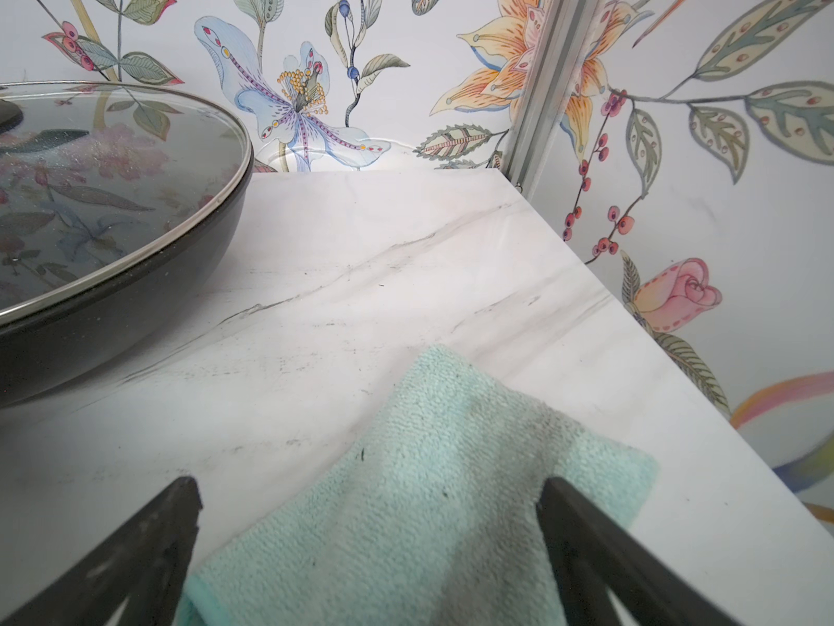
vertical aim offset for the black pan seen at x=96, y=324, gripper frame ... 1.4 cm up
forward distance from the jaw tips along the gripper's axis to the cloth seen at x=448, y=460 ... 3.4 cm
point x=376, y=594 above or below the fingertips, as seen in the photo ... below
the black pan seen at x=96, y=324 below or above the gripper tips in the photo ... above
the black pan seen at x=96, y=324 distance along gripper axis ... 6.3 cm
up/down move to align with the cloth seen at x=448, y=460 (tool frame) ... 2.5 cm down
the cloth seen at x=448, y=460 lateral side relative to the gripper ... right
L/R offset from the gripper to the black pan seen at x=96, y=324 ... 11.5 cm to the left
